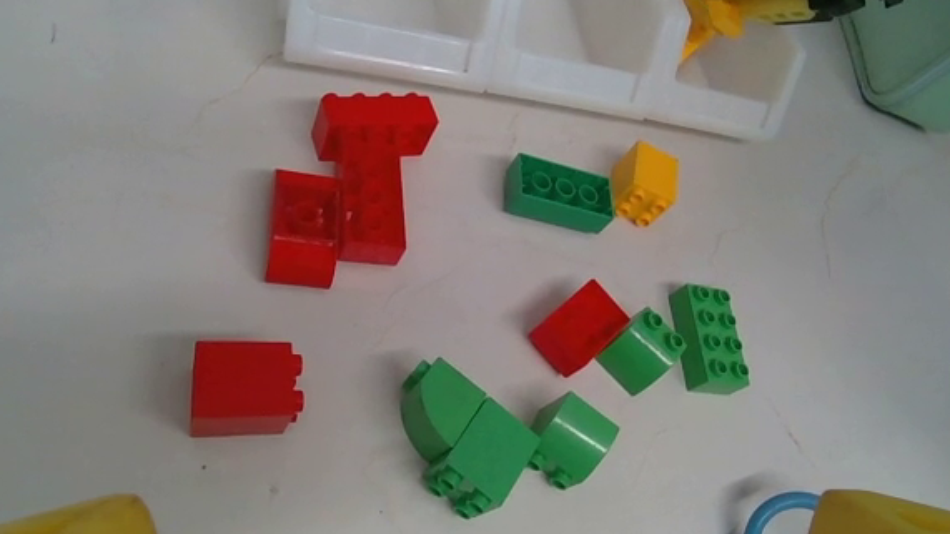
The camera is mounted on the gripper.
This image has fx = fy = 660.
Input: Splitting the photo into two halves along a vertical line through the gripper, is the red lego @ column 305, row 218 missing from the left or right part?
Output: Right
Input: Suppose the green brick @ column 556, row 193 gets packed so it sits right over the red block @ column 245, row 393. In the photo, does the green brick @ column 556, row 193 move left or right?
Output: Left
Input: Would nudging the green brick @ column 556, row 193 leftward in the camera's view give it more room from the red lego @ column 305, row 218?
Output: No
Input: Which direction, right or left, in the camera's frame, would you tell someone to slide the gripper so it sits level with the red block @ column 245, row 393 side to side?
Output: Left
